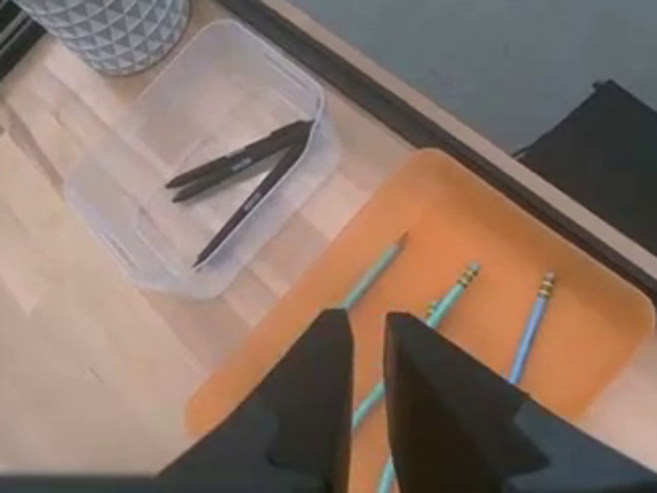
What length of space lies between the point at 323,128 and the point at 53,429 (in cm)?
33.9

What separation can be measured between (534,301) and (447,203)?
0.301ft

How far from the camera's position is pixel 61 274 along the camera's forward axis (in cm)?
59.1

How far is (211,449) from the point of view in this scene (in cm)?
6.3

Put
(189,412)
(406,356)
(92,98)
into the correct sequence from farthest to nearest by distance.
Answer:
(92,98), (189,412), (406,356)

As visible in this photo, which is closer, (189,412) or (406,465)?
(406,465)

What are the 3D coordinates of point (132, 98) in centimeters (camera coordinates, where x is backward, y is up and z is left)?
(-62.7, 14.3, 19.0)

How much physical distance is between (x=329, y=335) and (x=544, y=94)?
1.415 m

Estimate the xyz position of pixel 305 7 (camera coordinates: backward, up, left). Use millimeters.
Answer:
(-1673, 613, 62)

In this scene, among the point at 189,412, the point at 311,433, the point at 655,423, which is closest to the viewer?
the point at 311,433

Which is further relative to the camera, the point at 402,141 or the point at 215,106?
the point at 215,106

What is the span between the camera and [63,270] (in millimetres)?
592

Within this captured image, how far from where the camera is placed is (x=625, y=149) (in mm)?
804

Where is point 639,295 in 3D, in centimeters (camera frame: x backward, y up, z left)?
(-37.5, -2.7, -17.5)

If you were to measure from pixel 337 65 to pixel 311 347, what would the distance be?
0.495 meters

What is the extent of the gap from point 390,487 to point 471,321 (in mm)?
126

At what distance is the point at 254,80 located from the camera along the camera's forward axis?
585 millimetres

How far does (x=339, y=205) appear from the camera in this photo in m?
0.523

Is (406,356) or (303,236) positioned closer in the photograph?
(406,356)

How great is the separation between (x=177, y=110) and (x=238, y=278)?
0.596ft

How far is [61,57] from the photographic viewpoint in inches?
26.61

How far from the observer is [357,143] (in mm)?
533

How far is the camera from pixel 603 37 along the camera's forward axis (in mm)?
1387
